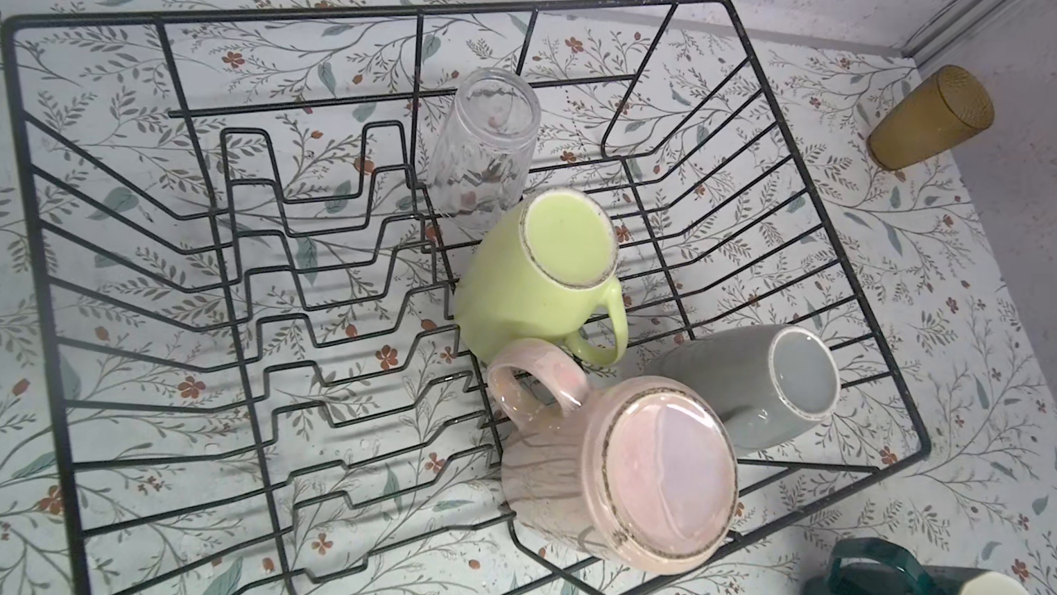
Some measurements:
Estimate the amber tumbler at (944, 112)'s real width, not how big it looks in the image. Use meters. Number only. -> 0.066
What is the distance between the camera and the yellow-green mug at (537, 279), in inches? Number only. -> 9.5
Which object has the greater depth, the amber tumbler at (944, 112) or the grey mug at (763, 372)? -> amber tumbler
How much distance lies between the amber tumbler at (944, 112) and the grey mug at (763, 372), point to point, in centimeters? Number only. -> 43.2
